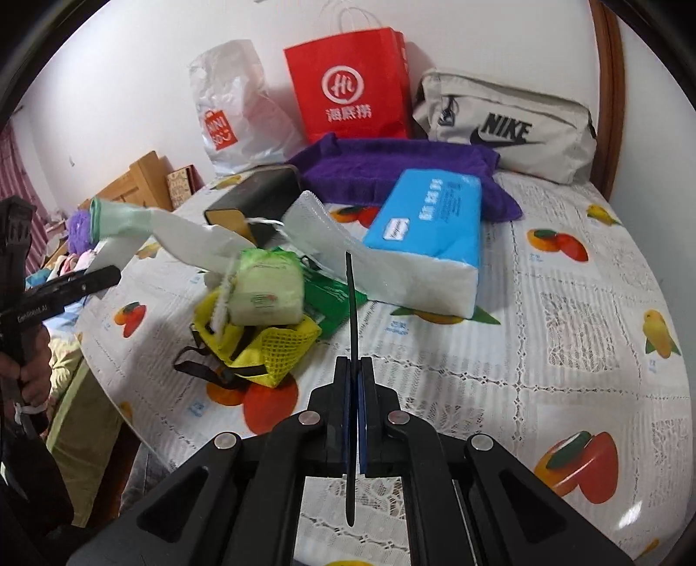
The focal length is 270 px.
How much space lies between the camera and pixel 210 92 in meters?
0.383

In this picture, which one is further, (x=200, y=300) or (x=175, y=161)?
(x=175, y=161)

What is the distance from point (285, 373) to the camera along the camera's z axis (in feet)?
0.592

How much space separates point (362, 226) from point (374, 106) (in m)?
0.318

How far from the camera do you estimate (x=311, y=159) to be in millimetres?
478

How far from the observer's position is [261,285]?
0.177m

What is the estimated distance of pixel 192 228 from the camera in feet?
0.615

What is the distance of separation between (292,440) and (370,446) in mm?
22

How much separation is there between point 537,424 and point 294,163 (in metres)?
0.513

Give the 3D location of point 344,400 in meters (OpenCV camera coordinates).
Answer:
(-0.004, 0.036, 0.088)

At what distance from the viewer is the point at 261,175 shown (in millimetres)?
326

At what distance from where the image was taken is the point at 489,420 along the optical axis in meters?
0.139

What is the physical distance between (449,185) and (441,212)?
0.176 feet

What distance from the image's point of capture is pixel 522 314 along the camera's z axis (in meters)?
0.188

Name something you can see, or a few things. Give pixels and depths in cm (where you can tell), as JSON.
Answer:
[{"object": "dark box", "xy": [255, 191], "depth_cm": 28.6}, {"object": "thin black strip", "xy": [351, 305]}, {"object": "yellow mesh bag", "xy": [265, 348]}, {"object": "tissue pack", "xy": [430, 217], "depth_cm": 19.4}, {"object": "wipes pack", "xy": [265, 287], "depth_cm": 17.7}]

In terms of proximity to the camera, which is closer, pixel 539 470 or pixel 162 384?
pixel 539 470

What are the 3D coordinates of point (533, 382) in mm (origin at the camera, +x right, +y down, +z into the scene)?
(124, 60, 148)

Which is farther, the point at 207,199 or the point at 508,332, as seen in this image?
the point at 207,199
